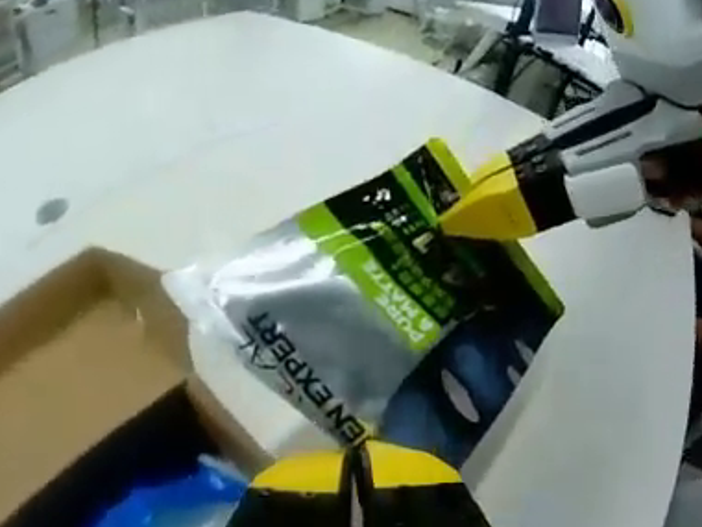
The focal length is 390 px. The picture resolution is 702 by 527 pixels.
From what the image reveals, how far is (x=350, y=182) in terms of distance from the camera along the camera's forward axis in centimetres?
38.6

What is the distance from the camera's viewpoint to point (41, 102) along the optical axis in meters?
0.47

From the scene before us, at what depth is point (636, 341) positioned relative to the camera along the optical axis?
0.29 m

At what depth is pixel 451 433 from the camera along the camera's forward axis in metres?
0.16

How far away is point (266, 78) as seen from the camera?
0.55m

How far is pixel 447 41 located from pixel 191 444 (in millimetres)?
2559

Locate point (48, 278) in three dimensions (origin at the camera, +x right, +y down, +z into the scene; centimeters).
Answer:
(-20.4, 0.9, 20.6)

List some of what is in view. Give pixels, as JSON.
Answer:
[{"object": "matt brown cardboard box", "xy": [13, 424]}]

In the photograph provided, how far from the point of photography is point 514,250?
19.3cm

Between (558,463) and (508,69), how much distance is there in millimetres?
871

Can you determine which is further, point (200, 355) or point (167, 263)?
point (167, 263)

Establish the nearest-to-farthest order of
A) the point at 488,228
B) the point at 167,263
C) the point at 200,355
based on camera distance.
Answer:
1. the point at 488,228
2. the point at 200,355
3. the point at 167,263

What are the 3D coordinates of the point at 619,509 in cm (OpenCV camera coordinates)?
(19.1, 17.4, 18.6)

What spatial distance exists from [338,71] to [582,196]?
570 millimetres

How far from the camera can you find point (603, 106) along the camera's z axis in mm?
151

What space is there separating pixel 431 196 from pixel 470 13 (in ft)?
7.44

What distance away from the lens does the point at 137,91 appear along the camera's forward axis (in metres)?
0.50

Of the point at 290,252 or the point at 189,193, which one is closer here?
the point at 290,252
